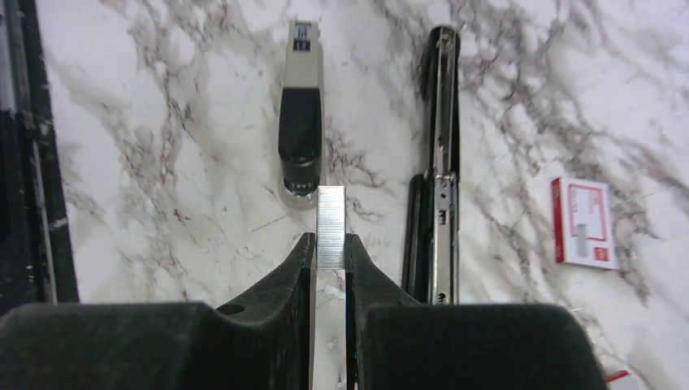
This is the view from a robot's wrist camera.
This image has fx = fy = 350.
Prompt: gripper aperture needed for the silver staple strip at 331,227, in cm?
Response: I'd put it at 1.1 cm.

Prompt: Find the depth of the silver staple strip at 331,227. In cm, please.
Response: The camera is 14.6 cm from the silver staple strip at 331,227.

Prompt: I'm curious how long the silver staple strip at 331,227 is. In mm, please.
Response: I'd say 36 mm.

